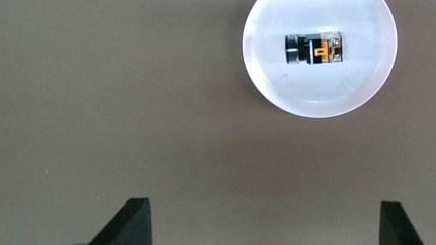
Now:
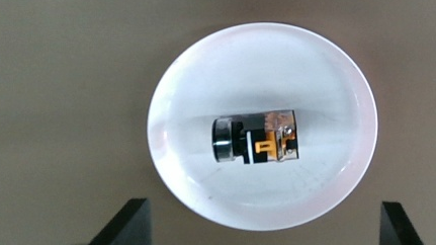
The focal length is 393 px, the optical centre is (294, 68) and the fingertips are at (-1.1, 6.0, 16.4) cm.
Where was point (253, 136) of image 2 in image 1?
[313, 43]
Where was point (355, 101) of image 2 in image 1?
[382, 28]
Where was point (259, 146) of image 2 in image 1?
[316, 51]
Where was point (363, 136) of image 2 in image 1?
[387, 52]
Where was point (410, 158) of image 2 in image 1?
[420, 73]
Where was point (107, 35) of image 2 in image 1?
out of view
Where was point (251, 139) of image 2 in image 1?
[311, 45]
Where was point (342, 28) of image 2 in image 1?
out of view
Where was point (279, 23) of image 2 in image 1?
out of view
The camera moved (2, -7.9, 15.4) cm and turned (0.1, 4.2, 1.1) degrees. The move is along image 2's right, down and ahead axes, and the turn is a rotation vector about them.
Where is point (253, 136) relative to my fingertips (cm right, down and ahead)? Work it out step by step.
Same point in image 1: (313, 43)
Lens distortion: small
Without the rotation = (313, 43) rotated by (-0.1, -4.2, -1.1) degrees = (284, 44)
Disparity in y = 44 - 136 = -92 px
Pixels from centre = 44 - 68 = -24 px
Depth = (focal length * move down - pixels from centre * move ahead) / disparity = (393 * (-7.9) - (-24) * 15.4) / (-92) = (-3104.7 - (-369.6)) / (-92) = -2735.1 / (-92) = 29.7 cm
Right of the camera = (x - centre x) * depth / focal length = (253 - 294) * 29.7 / 393 = -3.1 cm
Down from the camera = (y - centre y) * depth / focal length = (136 - 68) * 29.7 / 393 = 5.1 cm
From the fingertips = (right, down, depth) - fingertips = (-3.1, 5.1, 29.7) - (-1.1, 6.0, 16.4) = (-2.0, -0.9, 13.3) cm
Between the fingers? no
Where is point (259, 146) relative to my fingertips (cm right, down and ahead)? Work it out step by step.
Same point in image 1: (316, 51)
Lens distortion: small
Without the rotation = (316, 51) rotated by (-0.1, -4.2, -1.1) degrees = (287, 52)
Disparity in y = 52 - 146 = -94 px
Pixels from centre = 52 - 68 = -16 px
Depth = (focal length * move down - pixels from centre * move ahead) / disparity = (393 * (-7.9) - (-16) * 15.4) / (-94) = (-3104.7 - (-246.4)) / (-94) = -2858.3 / (-94) = 30.4 cm
Right of the camera = (x - centre x) * depth / focal length = (259 - 294) * 30.4 / 393 = -2.7 cm
Down from the camera = (y - centre y) * depth / focal length = (146 - 68) * 30.4 / 393 = 6.0 cm
From the fingertips = (right, down, depth) - fingertips = (-2.7, 6.0, 30.4) - (-1.1, 6.0, 16.4) = (-1.6, 0.0, 14.0) cm
Between the fingers? no
